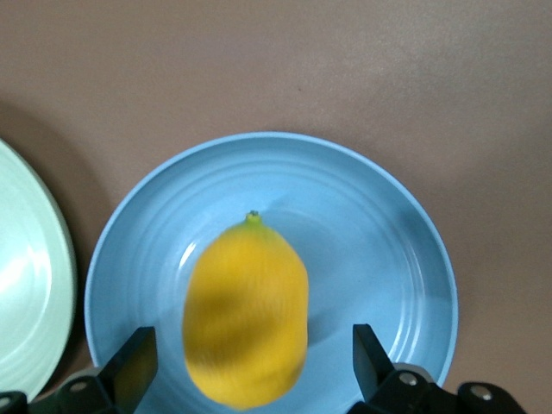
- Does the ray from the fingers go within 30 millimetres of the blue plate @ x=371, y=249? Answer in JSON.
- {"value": false}
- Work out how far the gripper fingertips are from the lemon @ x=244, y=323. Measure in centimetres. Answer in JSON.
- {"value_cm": 3}
